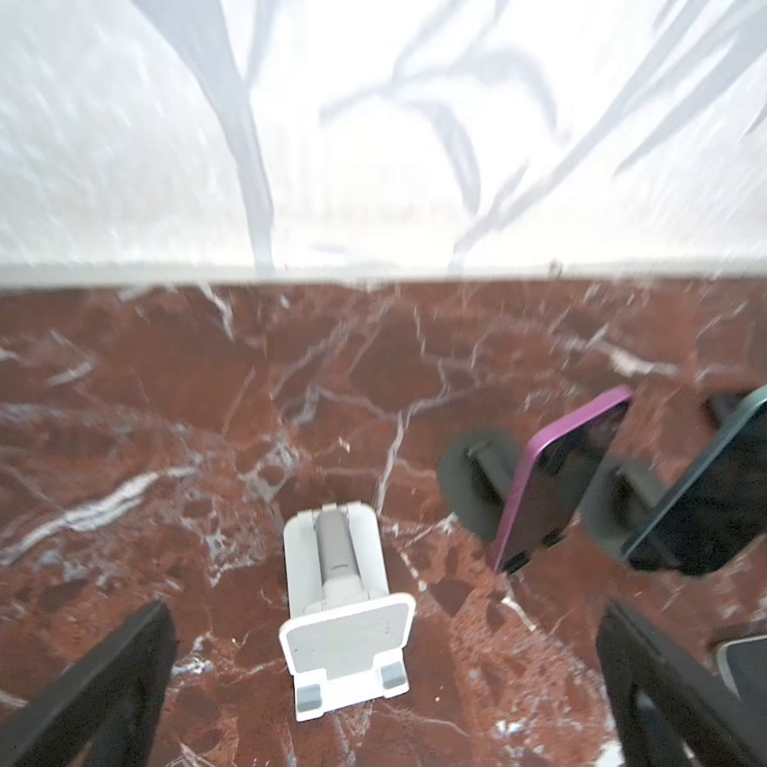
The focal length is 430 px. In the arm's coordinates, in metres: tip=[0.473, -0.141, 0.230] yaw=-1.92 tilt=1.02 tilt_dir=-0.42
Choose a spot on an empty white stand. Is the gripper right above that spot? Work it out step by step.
Empty white stand: pixel (340, 638)
Spot straight below the gripper: (348, 650)
Gap right in the picture ≈ -0.005 m
Gap up in the picture ≈ 0.005 m
Picture right, in the arm's axes = (cos(yaw), sin(yaw)) = (cos(-1.92), sin(-1.92)) = (-0.342, -0.940)
Picture up, in the arm's axes = (-sin(yaw), cos(yaw)) = (0.940, -0.342)
Move = gap right * picture right + gap up * picture up = -0.005 * (-0.342, -0.940) + 0.005 * (0.940, -0.342) = (0.006, 0.003) m
New position = tip + move = (0.473, -0.141) + (0.006, 0.003) = (0.479, -0.138) m
Distance to move = sqrt(0.006^2 + 0.003^2) = 0.007 m
Lined up (within 0.02 m)? 0.007 < 0.02, so yes
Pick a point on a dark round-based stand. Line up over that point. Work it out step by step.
Dark round-based stand: pixel (473, 478)
Spot straight below the gripper: (348, 650)
Gap right in the picture ≈ 0.097 m
Gap up in the picture ≈ 0.111 m
Picture right, in the arm's axes = (cos(yaw), sin(yaw)) = (cos(-1.92), sin(-1.92)) = (-0.342, -0.940)
Picture up, in the arm's axes = (-sin(yaw), cos(yaw)) = (0.940, -0.342)
Move = gap right * picture right + gap up * picture up = 0.097 * (-0.342, -0.940) + 0.111 * (0.940, -0.342) = (0.071, -0.129) m
New position = tip + move = (0.473, -0.141) + (0.071, -0.129) = (0.544, -0.270) m
Distance to move = sqrt(0.071^2 + (-0.129)^2) = 0.147 m
Lined up already (within 0.02 m)? 0.147 >= 0.02, so no
